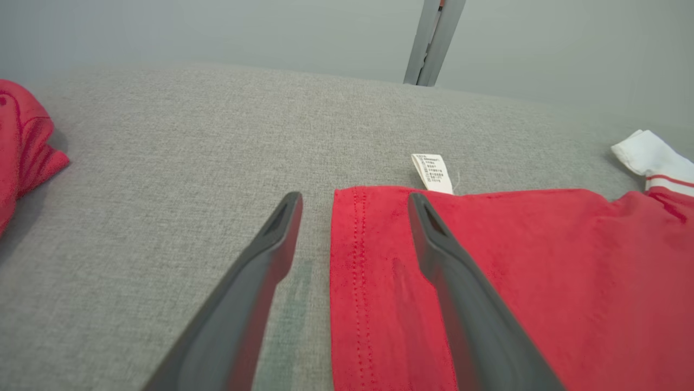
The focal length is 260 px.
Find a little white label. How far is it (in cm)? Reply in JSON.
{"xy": [430, 164], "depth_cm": 17.6}
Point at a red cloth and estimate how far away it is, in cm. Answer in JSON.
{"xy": [584, 258], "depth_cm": 14.8}
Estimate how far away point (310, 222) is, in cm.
15.2
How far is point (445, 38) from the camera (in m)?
0.533
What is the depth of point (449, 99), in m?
0.283
